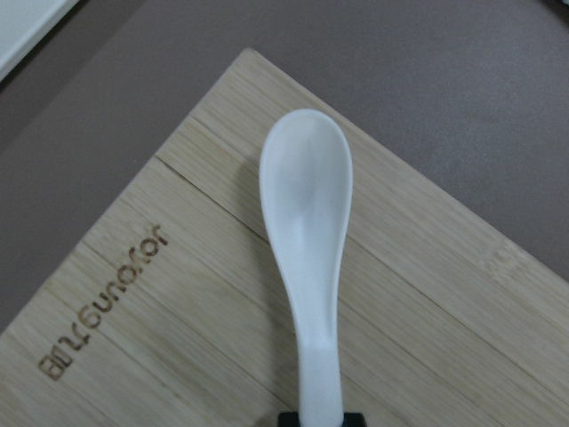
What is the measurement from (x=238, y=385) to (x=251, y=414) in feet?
0.039

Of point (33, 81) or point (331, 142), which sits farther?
point (33, 81)

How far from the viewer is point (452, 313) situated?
16.9cm

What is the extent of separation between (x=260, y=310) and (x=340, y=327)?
0.033 meters

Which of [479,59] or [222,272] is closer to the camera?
[222,272]

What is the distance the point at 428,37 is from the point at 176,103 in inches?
4.95

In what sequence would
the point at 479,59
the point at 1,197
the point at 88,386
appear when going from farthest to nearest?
the point at 479,59, the point at 1,197, the point at 88,386

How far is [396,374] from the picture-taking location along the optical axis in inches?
6.48

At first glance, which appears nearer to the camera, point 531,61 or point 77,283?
point 77,283

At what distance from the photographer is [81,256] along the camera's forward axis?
0.536ft

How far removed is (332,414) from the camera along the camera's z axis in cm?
14.0

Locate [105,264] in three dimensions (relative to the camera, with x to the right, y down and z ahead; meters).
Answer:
(-0.072, 0.021, 0.163)

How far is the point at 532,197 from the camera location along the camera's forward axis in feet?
0.625

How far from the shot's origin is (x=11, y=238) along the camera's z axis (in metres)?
0.178

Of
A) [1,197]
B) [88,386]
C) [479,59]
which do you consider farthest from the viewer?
[479,59]

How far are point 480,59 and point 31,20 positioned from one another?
8.45 inches

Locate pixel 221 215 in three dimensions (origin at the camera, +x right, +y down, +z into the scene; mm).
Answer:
(-26, 1, 168)

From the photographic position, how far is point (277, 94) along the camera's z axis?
17.7 cm

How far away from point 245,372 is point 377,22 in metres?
0.171

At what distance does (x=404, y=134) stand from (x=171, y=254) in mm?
119

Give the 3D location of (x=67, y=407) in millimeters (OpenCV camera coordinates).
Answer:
(-83, 75, 156)

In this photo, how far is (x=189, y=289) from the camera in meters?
0.164

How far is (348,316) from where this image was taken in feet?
0.547
